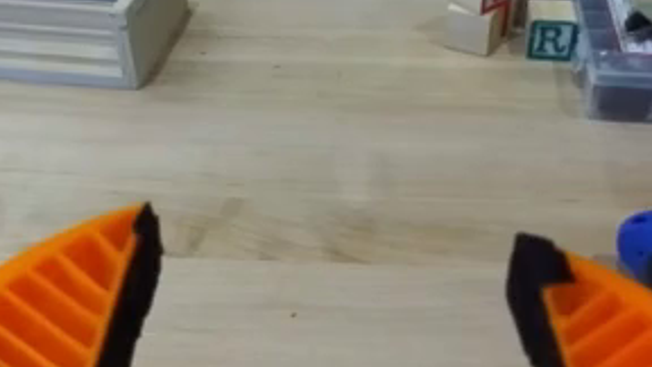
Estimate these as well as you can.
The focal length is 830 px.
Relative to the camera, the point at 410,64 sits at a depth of 21 inches.
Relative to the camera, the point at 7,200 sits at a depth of 17 inches.
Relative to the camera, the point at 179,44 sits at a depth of 22 inches.
